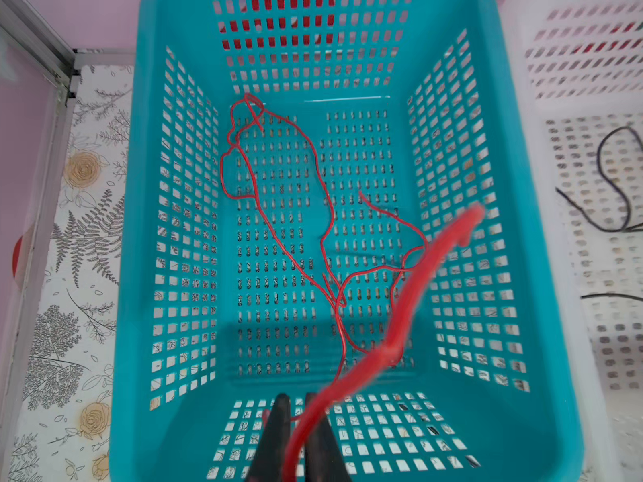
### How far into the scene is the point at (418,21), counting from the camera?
250 millimeters

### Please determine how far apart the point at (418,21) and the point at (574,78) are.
168 millimeters

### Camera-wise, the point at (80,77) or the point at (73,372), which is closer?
the point at (73,372)

